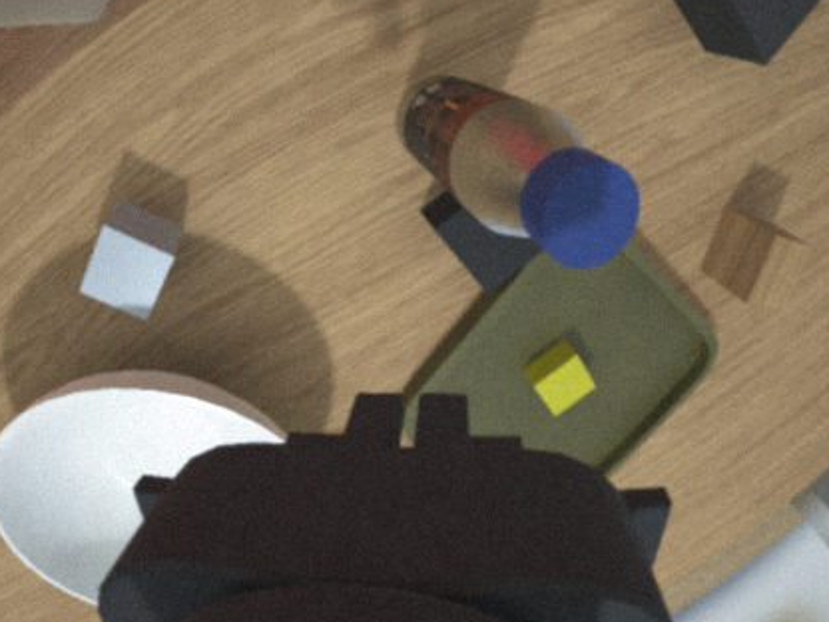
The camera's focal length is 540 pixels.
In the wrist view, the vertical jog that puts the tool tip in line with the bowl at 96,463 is 99 mm down.
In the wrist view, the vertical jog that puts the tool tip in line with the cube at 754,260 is 9 mm up.
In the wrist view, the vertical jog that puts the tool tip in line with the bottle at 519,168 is 62 mm up.
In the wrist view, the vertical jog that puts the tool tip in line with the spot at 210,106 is 88 mm up.
